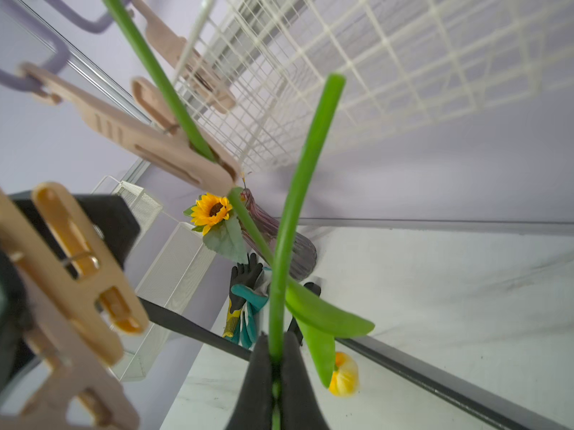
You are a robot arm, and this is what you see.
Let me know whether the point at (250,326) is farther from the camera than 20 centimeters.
Yes.
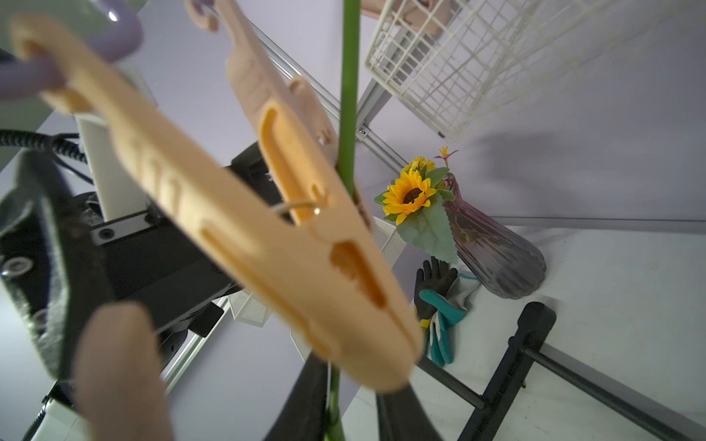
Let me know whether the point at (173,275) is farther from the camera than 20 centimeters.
No.
